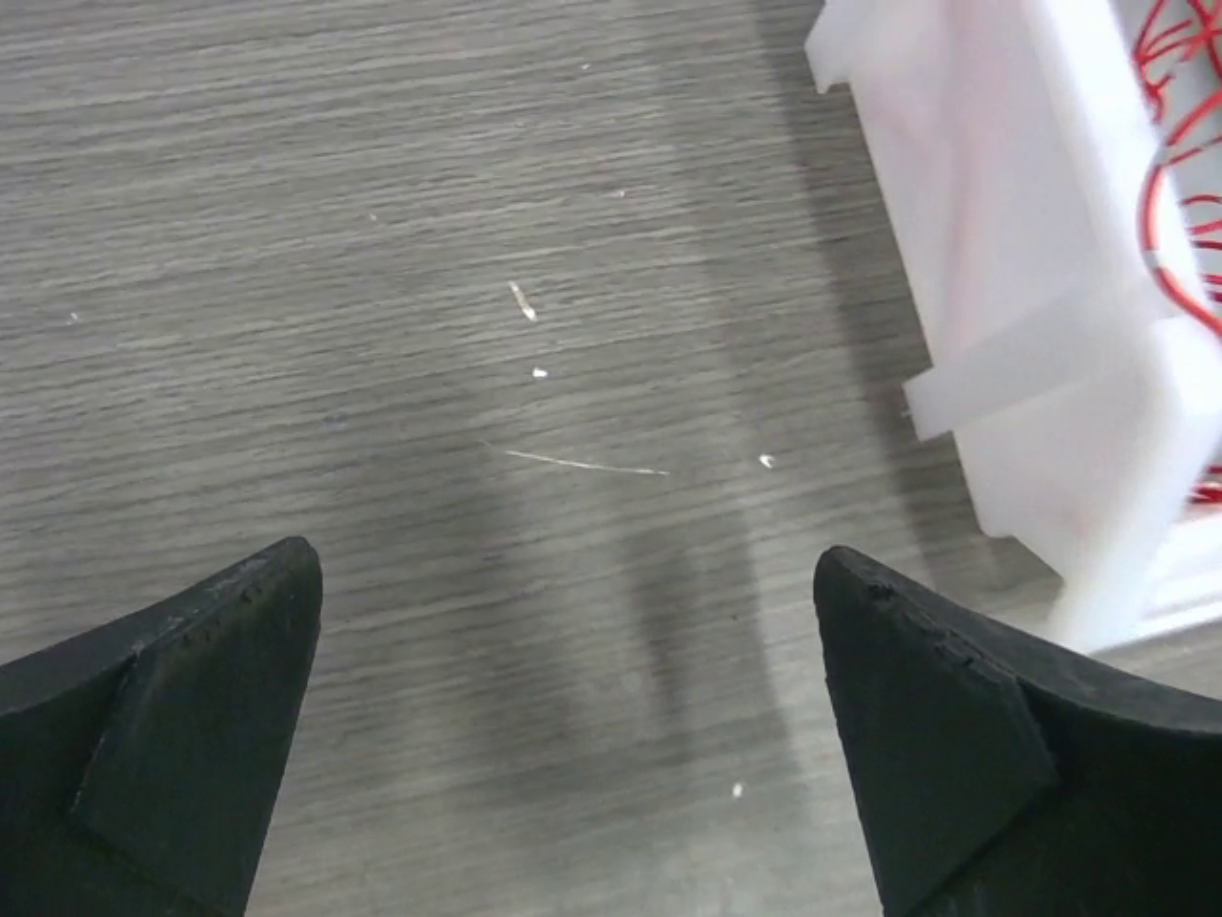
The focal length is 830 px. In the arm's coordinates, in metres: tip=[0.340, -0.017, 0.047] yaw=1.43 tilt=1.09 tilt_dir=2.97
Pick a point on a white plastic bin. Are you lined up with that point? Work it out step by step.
White plastic bin: pixel (1083, 396)
Going straight down, the gripper lands at: (559, 578)
Offset right in the picture ≈ 0.086 m
Offset up in the picture ≈ 0.025 m
Picture right, in the arm's axes = (cos(yaw), sin(yaw)) = (cos(1.43), sin(1.43)) = (0.140, 0.990)
Picture up, in the arm's axes = (-sin(yaw), cos(yaw)) = (-0.990, 0.140)
Move = offset right · picture right + offset up · picture up = 0.086 · (0.140, 0.990) + 0.025 · (-0.990, 0.140) = (-0.013, 0.089) m
Goal = tip + move = (0.340, -0.017) + (-0.013, 0.089) = (0.327, 0.072) m
Length of the move = √((-0.013)² + 0.089²) = 0.090 m
Lined up (within 0.02 m)? 0.090 ≥ 0.02, so no
